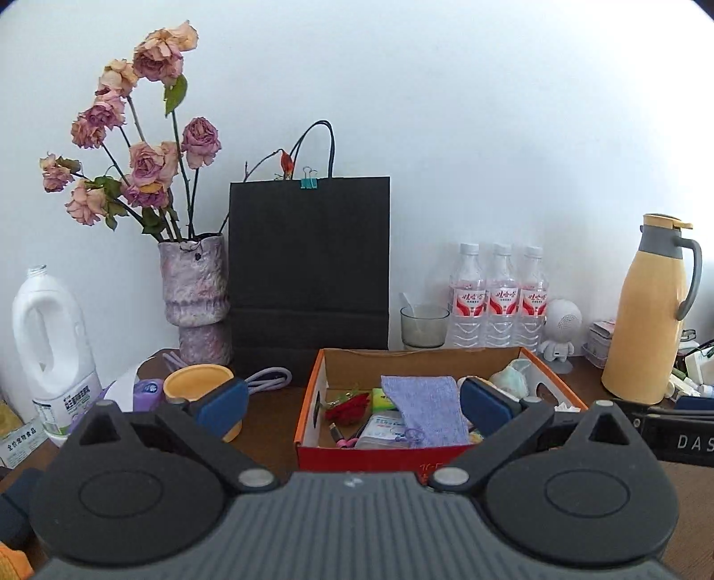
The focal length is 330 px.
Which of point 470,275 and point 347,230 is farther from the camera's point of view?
point 470,275

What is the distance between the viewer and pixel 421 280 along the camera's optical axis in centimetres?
59.9

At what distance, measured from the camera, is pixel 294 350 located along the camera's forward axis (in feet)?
1.72

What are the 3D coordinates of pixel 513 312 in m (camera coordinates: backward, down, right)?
(-0.545, 0.024, 0.282)

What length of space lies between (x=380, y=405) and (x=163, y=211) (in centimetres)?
44.6

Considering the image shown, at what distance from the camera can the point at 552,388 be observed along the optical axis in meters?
0.39

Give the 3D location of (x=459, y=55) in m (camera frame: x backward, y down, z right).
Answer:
(-0.482, -0.457, 0.196)

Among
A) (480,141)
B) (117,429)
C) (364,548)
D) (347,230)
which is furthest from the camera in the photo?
(480,141)

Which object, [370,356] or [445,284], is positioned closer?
[370,356]

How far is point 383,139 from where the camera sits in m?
0.54

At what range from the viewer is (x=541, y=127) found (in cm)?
50.3

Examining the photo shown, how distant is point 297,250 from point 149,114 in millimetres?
492

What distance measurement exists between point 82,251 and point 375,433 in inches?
32.21

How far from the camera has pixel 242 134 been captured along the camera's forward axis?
1.803ft

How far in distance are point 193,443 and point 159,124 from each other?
0.73 meters

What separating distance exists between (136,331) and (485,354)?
0.75m

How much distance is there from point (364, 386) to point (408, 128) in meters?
0.44

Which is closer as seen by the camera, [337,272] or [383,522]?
[383,522]

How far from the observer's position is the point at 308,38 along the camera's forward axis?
19.37 inches

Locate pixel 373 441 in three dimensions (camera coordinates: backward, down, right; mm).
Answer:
(-316, 144, 19)

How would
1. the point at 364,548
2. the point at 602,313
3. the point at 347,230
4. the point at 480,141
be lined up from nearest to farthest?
the point at 364,548
the point at 347,230
the point at 480,141
the point at 602,313

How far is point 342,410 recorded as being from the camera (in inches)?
15.95

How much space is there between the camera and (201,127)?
393 mm
